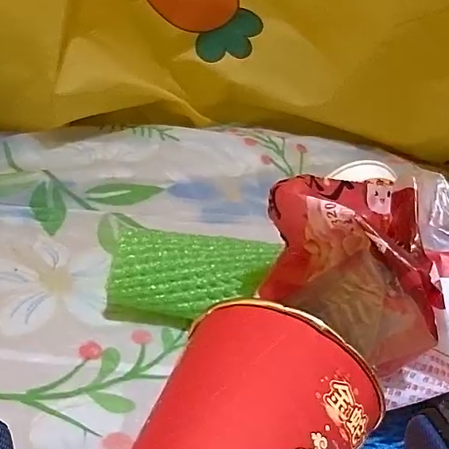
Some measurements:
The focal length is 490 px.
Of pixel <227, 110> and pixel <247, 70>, pixel <247, 70> is higher.
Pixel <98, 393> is 0.0 in above the tabletop.
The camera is 6.3 in above the tabletop.
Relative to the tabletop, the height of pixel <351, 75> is 4.0 in.
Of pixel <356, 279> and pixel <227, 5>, pixel <227, 5> is higher.
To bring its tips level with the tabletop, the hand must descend 2.2 in.
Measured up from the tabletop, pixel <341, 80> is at 3.7 in.
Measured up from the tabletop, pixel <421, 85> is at 4.5 in.
